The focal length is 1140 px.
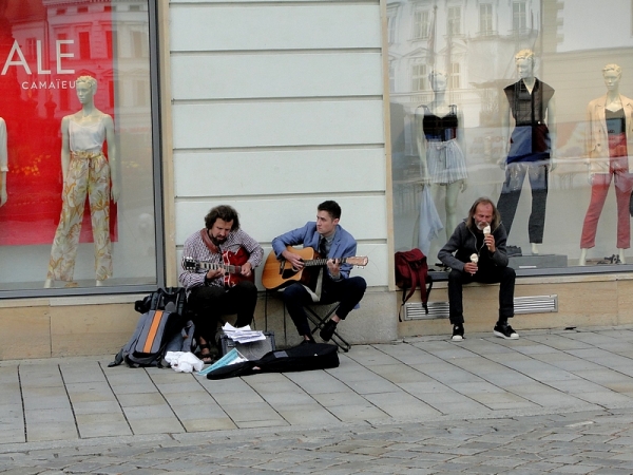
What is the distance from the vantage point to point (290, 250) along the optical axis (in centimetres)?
962

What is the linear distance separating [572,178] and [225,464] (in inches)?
248

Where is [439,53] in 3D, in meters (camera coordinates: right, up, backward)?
(1.19, 1.78, -11.05)

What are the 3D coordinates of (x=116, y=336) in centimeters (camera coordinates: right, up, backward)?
(-170, -84, -970)

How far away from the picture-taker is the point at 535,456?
6098mm

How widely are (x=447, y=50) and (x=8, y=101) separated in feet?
13.6

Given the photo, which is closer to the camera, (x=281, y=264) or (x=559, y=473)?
(x=559, y=473)

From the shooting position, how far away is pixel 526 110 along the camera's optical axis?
11195 mm

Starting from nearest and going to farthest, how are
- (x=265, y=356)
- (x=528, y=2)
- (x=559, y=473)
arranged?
1. (x=559, y=473)
2. (x=265, y=356)
3. (x=528, y=2)

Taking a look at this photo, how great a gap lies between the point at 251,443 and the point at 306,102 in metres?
4.03

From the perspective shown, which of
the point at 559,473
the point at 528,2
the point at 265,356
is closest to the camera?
the point at 559,473

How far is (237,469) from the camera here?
6016mm

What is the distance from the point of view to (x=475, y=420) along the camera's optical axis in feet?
23.4

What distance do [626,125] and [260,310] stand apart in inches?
166

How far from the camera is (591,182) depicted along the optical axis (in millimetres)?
11367

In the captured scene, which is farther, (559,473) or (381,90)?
(381,90)

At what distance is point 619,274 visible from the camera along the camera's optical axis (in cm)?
1071

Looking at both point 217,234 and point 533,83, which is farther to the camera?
point 533,83

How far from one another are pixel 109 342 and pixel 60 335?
1.34ft

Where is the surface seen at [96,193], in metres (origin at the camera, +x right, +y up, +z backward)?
(-1.96, 0.39, -10.17)

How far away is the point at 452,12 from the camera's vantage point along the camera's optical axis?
11031 mm

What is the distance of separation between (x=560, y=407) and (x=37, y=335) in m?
4.50

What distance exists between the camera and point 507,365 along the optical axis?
29.2 ft
